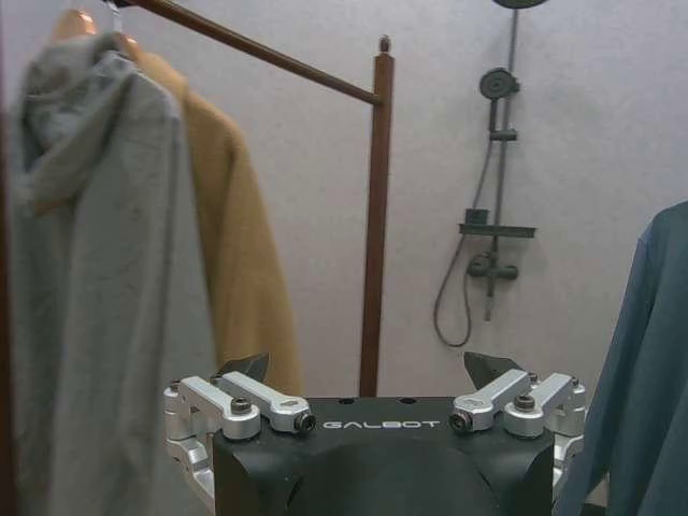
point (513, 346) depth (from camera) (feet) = 5.6
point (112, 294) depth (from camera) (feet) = 1.6
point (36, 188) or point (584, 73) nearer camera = point (36, 188)
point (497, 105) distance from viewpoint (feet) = 5.1
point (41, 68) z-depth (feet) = 1.6
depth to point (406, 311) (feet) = 6.1
